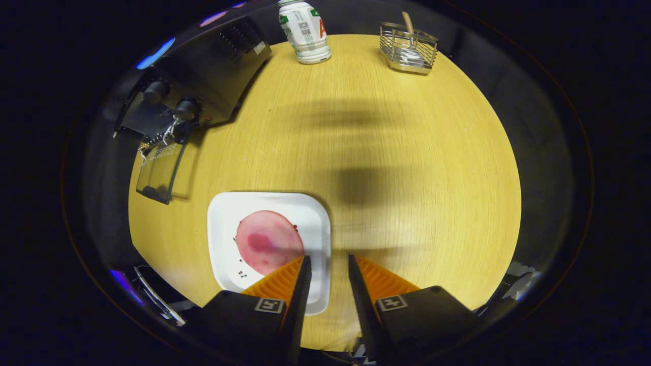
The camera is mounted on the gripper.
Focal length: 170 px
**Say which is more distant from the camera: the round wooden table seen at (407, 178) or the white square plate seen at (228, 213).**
the white square plate

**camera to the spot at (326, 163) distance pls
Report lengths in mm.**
177mm

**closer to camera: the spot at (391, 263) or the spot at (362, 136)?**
the spot at (391, 263)

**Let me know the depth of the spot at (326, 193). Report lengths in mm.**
173mm

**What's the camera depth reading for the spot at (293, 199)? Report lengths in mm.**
170mm

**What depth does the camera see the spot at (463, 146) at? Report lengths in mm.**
151mm

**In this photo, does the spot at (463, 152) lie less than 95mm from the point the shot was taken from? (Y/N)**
N

